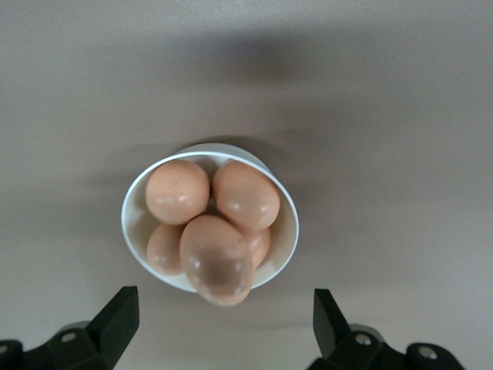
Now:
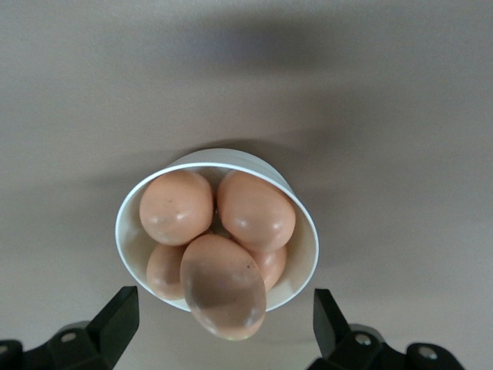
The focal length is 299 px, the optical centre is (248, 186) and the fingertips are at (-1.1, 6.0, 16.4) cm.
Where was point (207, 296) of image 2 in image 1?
[204, 267]
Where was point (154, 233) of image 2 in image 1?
[158, 213]
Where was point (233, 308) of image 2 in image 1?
[226, 277]
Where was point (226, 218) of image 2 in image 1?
[221, 201]
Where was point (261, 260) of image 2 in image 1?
[249, 240]
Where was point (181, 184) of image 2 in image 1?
[183, 171]
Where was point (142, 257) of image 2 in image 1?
[143, 238]
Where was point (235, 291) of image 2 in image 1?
[227, 262]
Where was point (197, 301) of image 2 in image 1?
[195, 271]
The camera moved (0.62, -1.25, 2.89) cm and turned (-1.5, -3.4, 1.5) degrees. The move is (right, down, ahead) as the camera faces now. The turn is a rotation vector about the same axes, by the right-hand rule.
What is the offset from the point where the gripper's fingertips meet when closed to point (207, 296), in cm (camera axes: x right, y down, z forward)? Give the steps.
Same point in image 1: (204, 267)
Lens distortion: small
With the camera's turn undone = (204, 267) rotated by (1.5, 3.4, -1.5) degrees = (224, 259)
Parallax in y = 259 - 296 = -37 px
Pixels from centre = 259 - 186 = 73 px
Depth = (focal length * move down - pixels from centre * move ahead) / parallax = (299 * (-1.25) - 73 * 2.89) / (-37) = (-373.75 - 210.97) / (-37) = -584.72 / (-37) = 15.8 cm
Right of the camera = (x - centre x) * depth / focal length = (207 - 248) * 15.8 / 299 = -2.2 cm
Down from the camera = (y - centre y) * depth / focal length = (296 - 186) * 15.8 / 299 = 5.8 cm
From the fingertips = (right, down, depth) - fingertips = (-2.2, 5.8, 15.8) - (-1.1, 6.0, 16.4) = (-1.1, -0.2, -0.6) cm
Between the fingers? yes
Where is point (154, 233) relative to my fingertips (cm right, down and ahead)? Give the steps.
Same point in image 1: (158, 213)
Lens distortion: small
With the camera's turn undone = (158, 213) rotated by (1.5, 3.4, -1.5) degrees = (178, 207)
Parallax in y = 207 - 233 = -26 px
Pixels from centre = 207 - 186 = 21 px
Depth = (focal length * move down - pixels from centre * move ahead) / parallax = (299 * (-1.25) - 21 * 2.89) / (-26) = (-373.75 - 60.69) / (-26) = -434.44 / (-26) = 16.7 cm
Right of the camera = (x - centre x) * depth / focal length = (154 - 248) * 16.7 / 299 = -5.3 cm
Down from the camera = (y - centre y) * depth / focal length = (233 - 186) * 16.7 / 299 = 2.6 cm
From the fingertips = (right, down, depth) - fingertips = (-5.3, 2.6, 16.7) - (-1.1, 6.0, 16.4) = (-4.2, -3.4, 0.3) cm
Between the fingers? no
